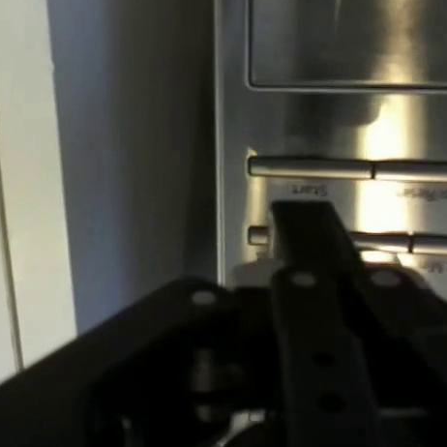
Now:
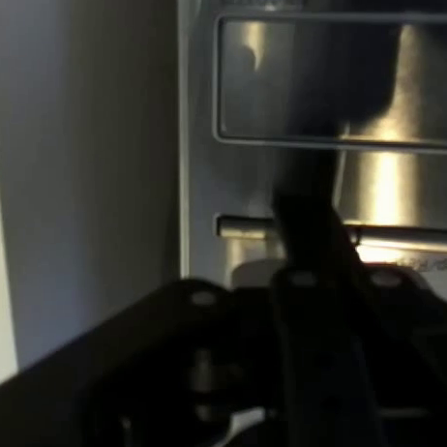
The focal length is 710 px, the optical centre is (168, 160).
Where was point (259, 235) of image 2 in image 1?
[285, 172]
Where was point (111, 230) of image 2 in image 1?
[149, 187]
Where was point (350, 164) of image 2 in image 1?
[364, 106]
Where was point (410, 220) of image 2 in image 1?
[416, 153]
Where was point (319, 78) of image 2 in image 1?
[337, 31]
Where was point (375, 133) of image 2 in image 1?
[386, 77]
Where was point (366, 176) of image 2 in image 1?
[377, 116]
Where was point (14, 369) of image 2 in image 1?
[70, 298]
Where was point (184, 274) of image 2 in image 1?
[219, 211]
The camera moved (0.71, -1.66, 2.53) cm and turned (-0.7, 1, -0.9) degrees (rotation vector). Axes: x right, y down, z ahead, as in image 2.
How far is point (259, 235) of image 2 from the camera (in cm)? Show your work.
Match in image 1: (285, 172)
Lens distortion: small
With the camera's turn undone = (285, 172) rotated by (0.7, -1, 0.9) degrees = (272, 165)
Parallax in y = 165 - 235 = -70 px
Pixels from centre = 165 - 160 = 5 px
Depth = (focal length * move down - pixels from centre * move ahead) / parallax = (710 * (-1.66) - 5 * 2.53) / (-70) = (-1178.6 - 12.65) / (-70) = -1191.25 / (-70) = 17.0 cm
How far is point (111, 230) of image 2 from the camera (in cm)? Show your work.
Match in image 1: (149, 187)
Lens distortion: small
With the camera's turn undone = (149, 187) rotated by (0.7, -1, 0.9) degrees = (136, 178)
Parallax in y = 178 - 230 = -52 px
Pixels from centre = 178 - 160 = 18 px
Depth = (focal length * move down - pixels from centre * move ahead) / parallax = (710 * (-1.66) - 18 * 2.53) / (-52) = (-1178.6 - 45.54) / (-52) = -1224.14 / (-52) = 23.5 cm
